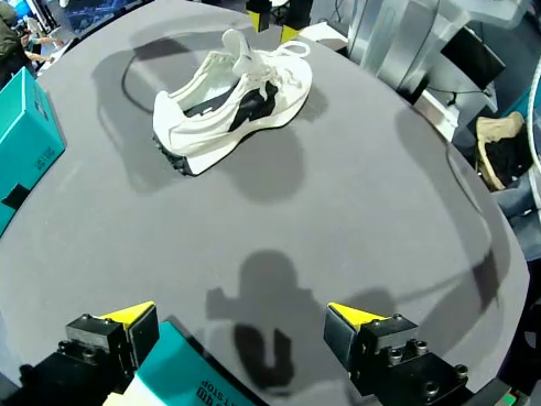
Input: If I'm looking through this camera, how far away is the point at 251,394? [millimetres] Use a full sentence.
Output: In this image, the depth of the point at 251,394 is roughly 219 mm.
Input: If I'm looking through this camera, how far away is the white shoe at 234,109? [millimetres] Use a full sentence.
Output: In this image, the depth of the white shoe at 234,109 is roughly 274 mm.
Input: If I'm looking through this camera, how far away is the point at 154,353? [millimetres] Use a full sentence.
Output: In this image, the depth of the point at 154,353 is roughly 159 mm.
